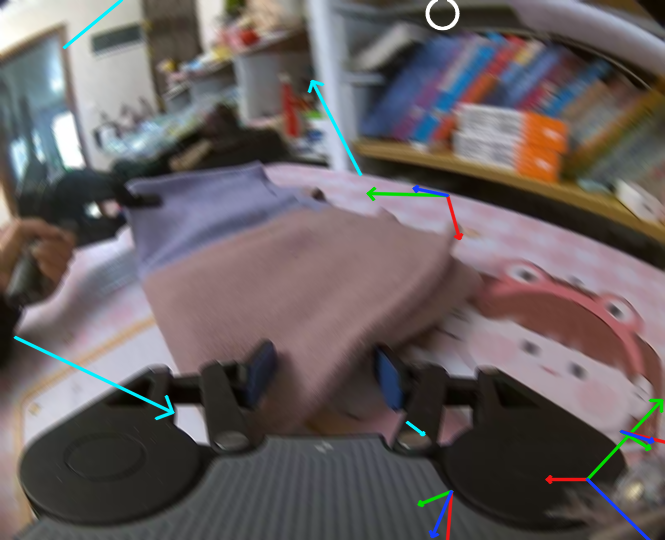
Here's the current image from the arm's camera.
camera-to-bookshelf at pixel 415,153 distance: 42.3 centimetres
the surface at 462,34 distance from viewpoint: 31.9 centimetres
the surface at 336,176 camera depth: 49.3 centimetres
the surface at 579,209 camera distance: 28.6 centimetres
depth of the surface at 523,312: 18.2 centimetres
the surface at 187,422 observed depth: 14.6 centimetres
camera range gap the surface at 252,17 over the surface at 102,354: 36.2 centimetres
